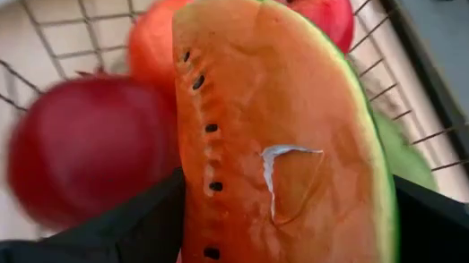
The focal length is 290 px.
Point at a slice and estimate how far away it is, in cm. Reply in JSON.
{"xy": [290, 216], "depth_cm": 7.7}
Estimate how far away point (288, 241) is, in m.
0.077
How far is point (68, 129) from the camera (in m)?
0.118
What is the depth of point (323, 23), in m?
0.188
